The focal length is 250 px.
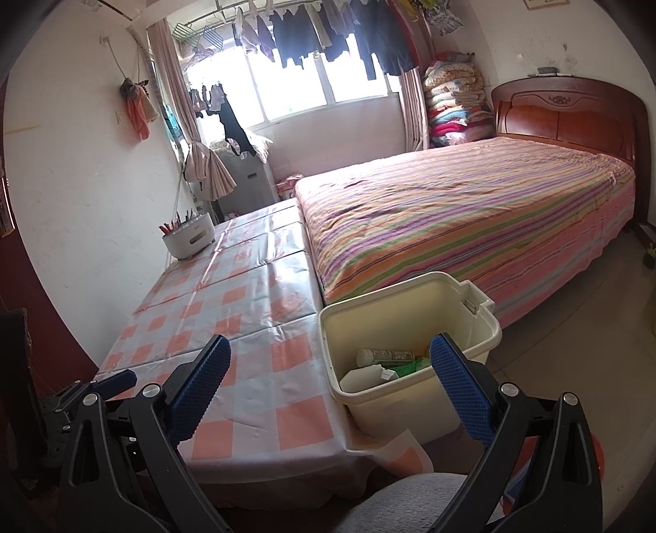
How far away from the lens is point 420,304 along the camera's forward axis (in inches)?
12.52

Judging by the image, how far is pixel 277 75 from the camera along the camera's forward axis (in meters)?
2.161

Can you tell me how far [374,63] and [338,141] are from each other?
1023 mm

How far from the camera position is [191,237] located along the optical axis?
2.587 ft

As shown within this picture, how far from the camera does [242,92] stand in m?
2.171

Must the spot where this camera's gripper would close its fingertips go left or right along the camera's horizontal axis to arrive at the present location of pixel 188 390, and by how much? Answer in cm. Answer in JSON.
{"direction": "left", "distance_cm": 4.9}

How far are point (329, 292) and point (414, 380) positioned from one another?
0.253 meters

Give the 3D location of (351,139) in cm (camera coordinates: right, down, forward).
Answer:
(24.3, -148.3, 262.0)

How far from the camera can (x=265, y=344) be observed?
29.0cm

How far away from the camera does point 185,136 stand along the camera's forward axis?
57.90 inches

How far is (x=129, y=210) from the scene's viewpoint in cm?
87.0

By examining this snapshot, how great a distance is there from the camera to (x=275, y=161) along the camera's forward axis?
2583 mm

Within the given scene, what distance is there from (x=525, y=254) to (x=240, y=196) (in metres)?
2.208

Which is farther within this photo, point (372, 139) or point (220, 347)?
point (372, 139)

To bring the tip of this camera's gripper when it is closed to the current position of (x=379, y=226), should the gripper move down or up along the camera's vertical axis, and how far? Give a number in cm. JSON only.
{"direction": "up", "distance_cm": 12.1}

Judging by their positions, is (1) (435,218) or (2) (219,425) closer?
(2) (219,425)

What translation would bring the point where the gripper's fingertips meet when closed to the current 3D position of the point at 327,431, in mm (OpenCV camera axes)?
(-3, 94, 44)

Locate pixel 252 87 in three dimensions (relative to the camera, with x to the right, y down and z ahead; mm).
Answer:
(-862, -2020, 2168)

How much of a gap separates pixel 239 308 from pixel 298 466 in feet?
0.911

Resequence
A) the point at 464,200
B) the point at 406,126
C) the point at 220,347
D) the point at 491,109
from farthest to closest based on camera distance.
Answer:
the point at 406,126 > the point at 491,109 > the point at 464,200 > the point at 220,347

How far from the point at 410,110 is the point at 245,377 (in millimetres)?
3077

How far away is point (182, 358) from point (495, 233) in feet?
1.986

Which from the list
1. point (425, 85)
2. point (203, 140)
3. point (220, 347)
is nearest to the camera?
point (220, 347)

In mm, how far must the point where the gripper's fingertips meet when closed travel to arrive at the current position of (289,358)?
150

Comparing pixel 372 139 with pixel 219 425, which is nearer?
pixel 219 425

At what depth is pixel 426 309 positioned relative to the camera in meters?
0.321

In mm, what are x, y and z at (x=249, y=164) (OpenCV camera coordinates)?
(-711, -925, 2015)
